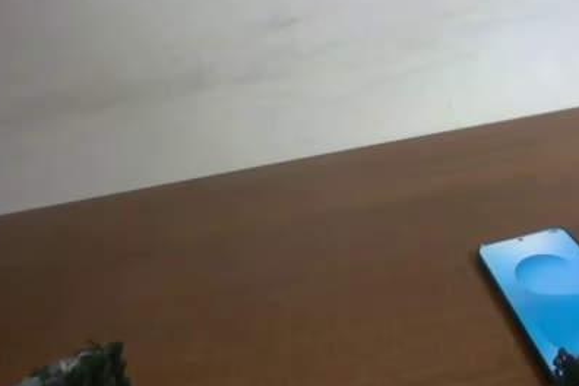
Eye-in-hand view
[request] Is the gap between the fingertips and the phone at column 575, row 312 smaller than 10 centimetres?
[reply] No.
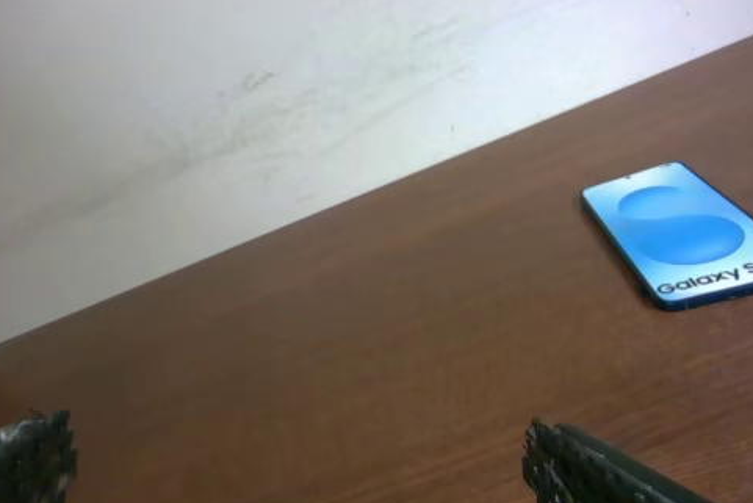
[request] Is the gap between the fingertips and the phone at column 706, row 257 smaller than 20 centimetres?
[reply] No.
